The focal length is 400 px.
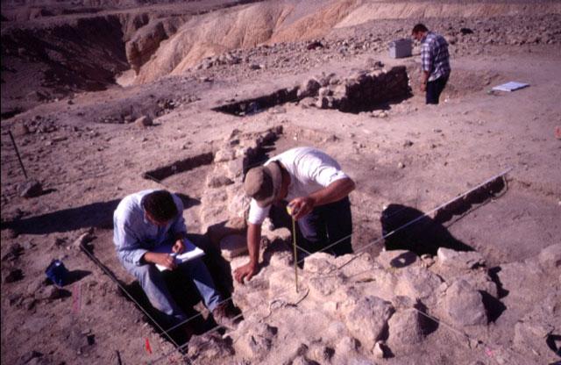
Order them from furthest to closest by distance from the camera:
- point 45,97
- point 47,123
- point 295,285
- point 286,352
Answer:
1. point 45,97
2. point 47,123
3. point 295,285
4. point 286,352

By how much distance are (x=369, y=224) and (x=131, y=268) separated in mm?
2861

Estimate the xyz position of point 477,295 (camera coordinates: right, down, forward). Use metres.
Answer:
(1.34, 0.77, 2.70)

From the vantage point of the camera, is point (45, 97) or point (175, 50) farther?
point (175, 50)

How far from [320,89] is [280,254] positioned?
256 inches

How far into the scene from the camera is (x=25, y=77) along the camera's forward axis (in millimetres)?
9125

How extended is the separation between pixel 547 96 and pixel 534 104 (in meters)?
0.61

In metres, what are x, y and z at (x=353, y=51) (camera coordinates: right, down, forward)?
(2.41, -4.32, 13.05)

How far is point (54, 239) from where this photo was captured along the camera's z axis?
4.32 meters

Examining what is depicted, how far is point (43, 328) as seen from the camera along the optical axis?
3.14m

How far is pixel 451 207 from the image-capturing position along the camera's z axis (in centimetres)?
468

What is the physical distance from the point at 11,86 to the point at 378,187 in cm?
506

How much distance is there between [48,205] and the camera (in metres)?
5.01

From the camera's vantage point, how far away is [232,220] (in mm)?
4289

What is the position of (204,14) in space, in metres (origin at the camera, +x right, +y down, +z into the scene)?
(-6.02, -13.33, 31.45)

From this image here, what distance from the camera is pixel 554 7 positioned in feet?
49.9

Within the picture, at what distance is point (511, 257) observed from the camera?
13.2 feet

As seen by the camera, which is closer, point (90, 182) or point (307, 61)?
point (90, 182)

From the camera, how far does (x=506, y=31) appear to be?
12.7 meters

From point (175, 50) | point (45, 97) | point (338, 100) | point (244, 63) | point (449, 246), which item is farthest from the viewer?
point (175, 50)

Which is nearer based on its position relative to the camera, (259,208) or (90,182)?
(259,208)

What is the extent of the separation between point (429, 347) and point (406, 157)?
3.79 metres

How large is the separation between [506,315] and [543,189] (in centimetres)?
270
